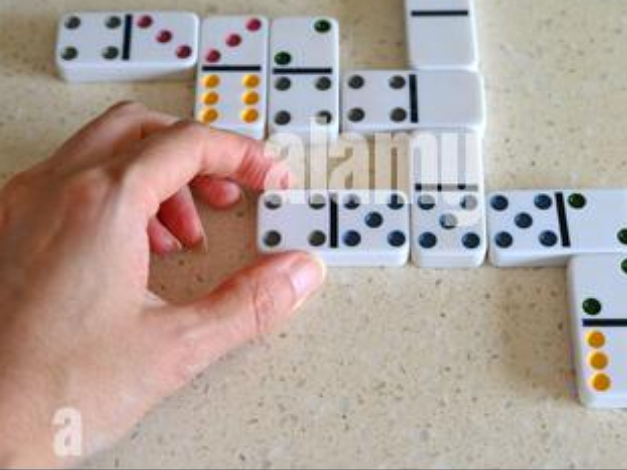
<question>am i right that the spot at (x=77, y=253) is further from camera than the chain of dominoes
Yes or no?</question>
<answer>No.</answer>
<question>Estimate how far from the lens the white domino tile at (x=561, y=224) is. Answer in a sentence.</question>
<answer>It's roughly 44.7 cm from the lens.</answer>
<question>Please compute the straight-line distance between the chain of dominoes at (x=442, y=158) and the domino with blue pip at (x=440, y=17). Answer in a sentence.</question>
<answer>The distance is about 5.6 cm.</answer>
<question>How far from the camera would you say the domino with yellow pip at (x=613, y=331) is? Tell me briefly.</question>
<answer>Around 43.0 cm.</answer>
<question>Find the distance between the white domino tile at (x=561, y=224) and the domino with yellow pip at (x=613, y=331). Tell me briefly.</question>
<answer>About 3.9 cm.</answer>
